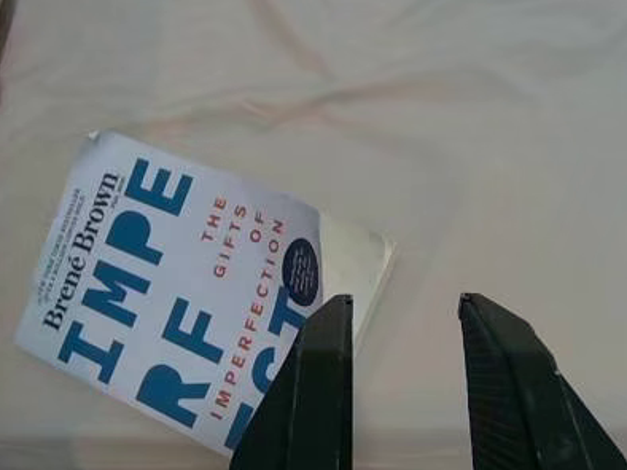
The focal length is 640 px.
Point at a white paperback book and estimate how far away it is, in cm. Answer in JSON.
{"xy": [179, 278], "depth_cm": 37.4}
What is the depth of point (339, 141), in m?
0.42
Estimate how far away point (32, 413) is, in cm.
38.3
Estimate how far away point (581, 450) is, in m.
0.07
